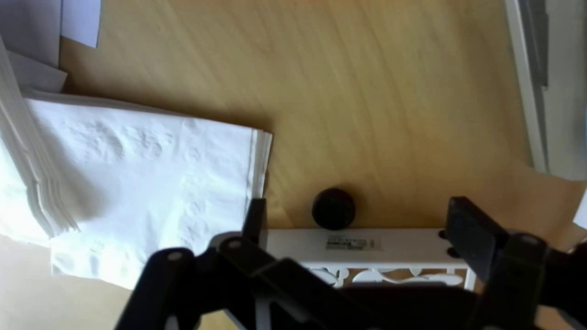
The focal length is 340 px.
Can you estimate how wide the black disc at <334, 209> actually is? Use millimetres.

31 mm

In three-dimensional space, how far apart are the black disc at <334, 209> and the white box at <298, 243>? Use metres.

0.036 m

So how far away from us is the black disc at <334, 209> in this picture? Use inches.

9.3 in

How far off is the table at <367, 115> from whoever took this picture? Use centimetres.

21.1 cm

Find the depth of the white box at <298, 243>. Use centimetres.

24.1 cm

